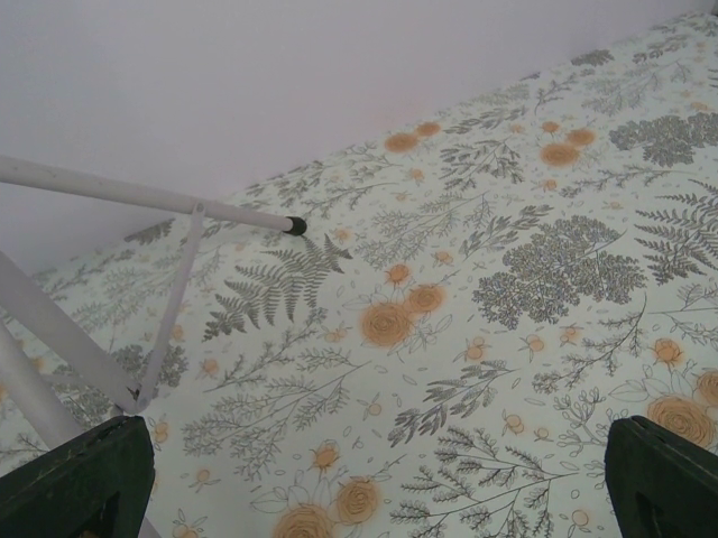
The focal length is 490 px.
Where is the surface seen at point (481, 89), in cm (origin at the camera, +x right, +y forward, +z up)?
(16.0, 62.4, 23.3)

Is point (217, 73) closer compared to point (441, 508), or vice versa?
point (441, 508)

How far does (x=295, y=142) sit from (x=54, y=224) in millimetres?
271

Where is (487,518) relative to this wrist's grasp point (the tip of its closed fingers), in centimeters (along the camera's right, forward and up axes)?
(7.6, 20.3, -12.1)

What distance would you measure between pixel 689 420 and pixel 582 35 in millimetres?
529

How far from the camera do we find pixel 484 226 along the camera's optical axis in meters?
0.466

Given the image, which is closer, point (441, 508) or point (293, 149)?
point (441, 508)

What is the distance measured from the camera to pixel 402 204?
1.670 feet

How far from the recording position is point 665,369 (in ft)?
1.116

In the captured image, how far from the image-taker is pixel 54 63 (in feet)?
1.387

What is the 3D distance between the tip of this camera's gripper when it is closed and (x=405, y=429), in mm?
265

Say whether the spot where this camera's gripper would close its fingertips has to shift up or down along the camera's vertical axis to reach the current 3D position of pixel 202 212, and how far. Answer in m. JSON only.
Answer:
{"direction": "up", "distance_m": 0.076}

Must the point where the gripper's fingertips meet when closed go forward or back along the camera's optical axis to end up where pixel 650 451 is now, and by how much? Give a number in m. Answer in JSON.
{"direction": "back", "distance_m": 0.017}

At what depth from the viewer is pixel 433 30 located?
545 mm

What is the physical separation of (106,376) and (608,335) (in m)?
0.359

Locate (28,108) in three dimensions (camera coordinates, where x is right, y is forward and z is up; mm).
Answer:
(-295, 437, 144)

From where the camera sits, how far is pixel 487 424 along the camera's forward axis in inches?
13.28

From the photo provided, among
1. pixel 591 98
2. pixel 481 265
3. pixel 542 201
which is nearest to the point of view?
pixel 481 265

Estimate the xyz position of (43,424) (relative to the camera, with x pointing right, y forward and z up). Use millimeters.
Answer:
(-131, 203, -64)

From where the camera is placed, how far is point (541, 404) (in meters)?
0.340

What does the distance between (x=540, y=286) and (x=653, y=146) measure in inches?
9.24

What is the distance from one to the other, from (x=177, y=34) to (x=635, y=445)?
0.489 metres

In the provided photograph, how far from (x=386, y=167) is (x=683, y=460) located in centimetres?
50.9

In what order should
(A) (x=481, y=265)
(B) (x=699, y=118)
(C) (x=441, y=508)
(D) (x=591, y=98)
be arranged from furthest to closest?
1. (D) (x=591, y=98)
2. (B) (x=699, y=118)
3. (A) (x=481, y=265)
4. (C) (x=441, y=508)

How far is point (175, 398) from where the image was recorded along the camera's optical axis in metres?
0.398

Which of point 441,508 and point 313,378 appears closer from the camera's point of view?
point 441,508

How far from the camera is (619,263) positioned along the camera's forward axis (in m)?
0.409
